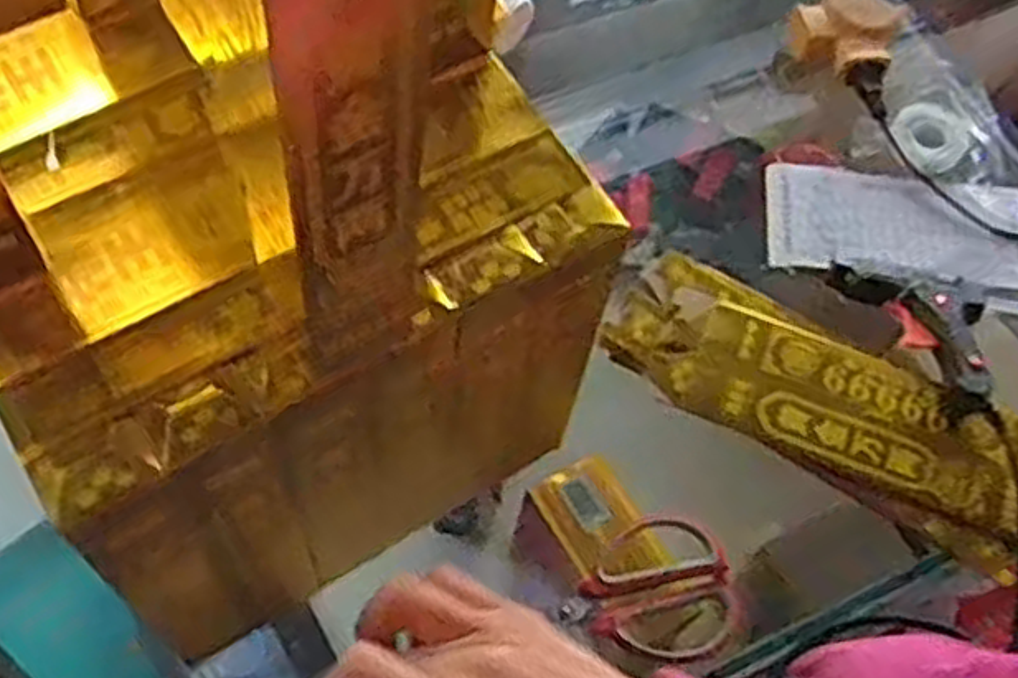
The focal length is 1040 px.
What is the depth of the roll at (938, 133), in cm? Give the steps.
Edge pixels: (903, 106), (958, 164)
Real size ≈ 5.8 cm
Apparent size = √((958 - 903)² + (164 - 106)²) = 80 px
Depth = focal length × real size / apparent size = 1040 × 5.8 / 80 = 75.4 cm
